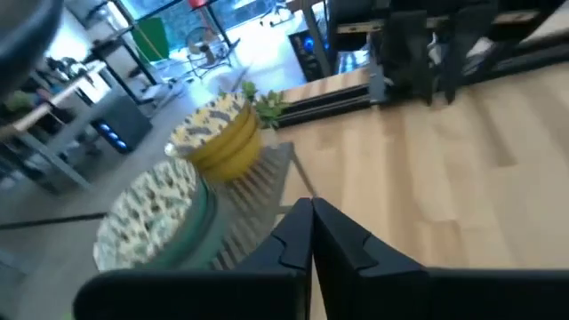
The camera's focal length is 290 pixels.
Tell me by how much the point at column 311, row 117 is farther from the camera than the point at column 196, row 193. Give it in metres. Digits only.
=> 0.411
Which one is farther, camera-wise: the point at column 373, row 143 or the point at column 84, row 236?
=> point at column 84, row 236
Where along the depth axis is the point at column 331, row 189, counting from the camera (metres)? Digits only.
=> 0.487
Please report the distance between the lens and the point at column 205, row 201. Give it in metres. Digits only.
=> 0.256
